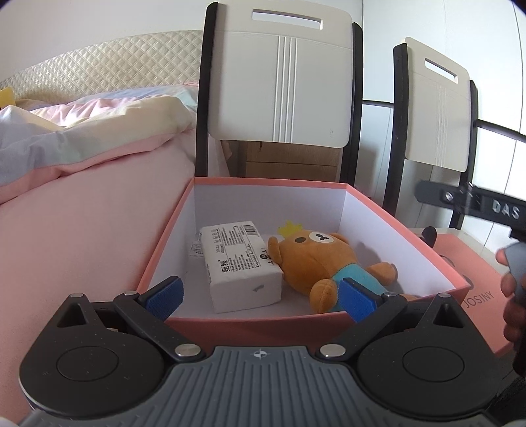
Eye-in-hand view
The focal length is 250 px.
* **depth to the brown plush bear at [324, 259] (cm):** 27.7
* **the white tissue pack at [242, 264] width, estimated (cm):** 7.6
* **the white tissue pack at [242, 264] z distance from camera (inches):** 11.1
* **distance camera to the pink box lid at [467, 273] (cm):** 32.2
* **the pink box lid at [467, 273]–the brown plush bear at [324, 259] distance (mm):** 311
